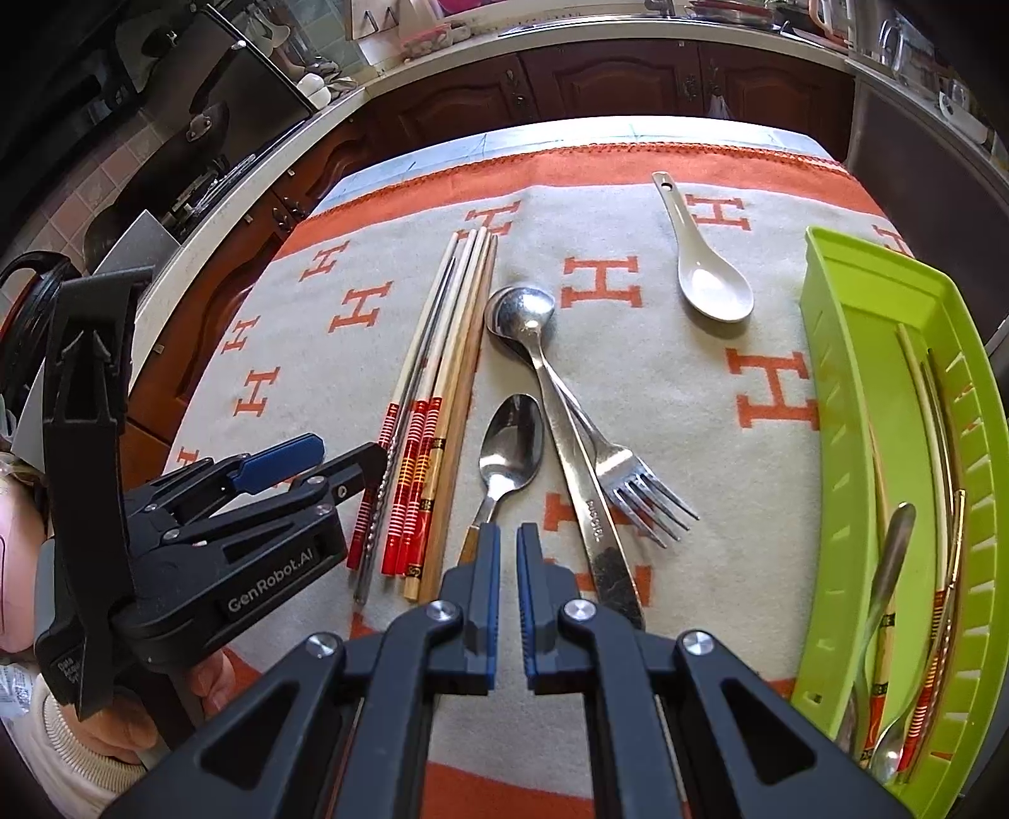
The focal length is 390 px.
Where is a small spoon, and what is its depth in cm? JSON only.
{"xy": [712, 285], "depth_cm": 18.1}
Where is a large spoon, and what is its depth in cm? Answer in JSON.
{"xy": [520, 317], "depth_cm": 19.8}
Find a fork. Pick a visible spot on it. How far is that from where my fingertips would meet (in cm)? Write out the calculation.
Where the fingertips would meet: pixel (509, 540), depth ≈ 12.9 cm
Fork: pixel (625, 479), depth ≈ 15.3 cm
Ahead = object depth − fingertip depth = 15.3 − 12.9 = 2.4 cm
Right of the fingertips ≈ 4.8 cm
Down from the fingertips ≈ -1.8 cm
Total distance = √(ahead² + right² + down²) = √(2.4² + 4.8² + (-1.8)²) = 5.7 cm
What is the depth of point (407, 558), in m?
0.161
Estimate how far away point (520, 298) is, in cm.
20.8
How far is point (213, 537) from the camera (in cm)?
10.0
